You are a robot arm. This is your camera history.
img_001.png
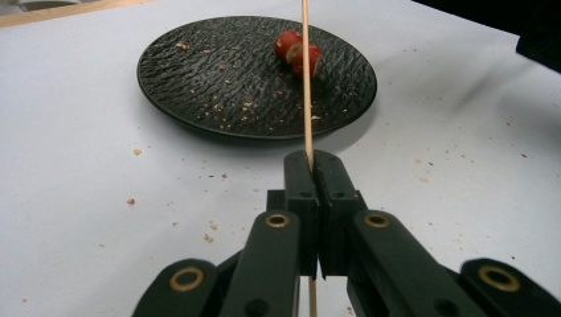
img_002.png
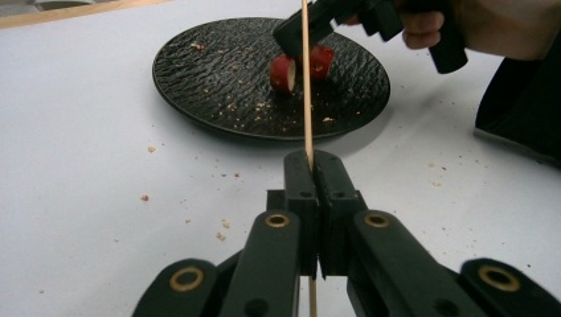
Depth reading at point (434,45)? Roughly 230 millimetres.
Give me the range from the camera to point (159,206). Roughly 172 millimetres.
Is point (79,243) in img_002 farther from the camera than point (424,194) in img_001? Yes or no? No.
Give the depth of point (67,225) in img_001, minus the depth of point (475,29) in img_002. -64 millimetres.
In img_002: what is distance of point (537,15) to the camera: Roughly 194 millimetres.
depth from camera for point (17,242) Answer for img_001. Roughly 149 millimetres.
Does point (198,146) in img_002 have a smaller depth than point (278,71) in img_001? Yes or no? Yes.
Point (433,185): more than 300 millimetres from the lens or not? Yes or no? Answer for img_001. No.
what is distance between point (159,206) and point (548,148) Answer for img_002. Roughly 284 millimetres.
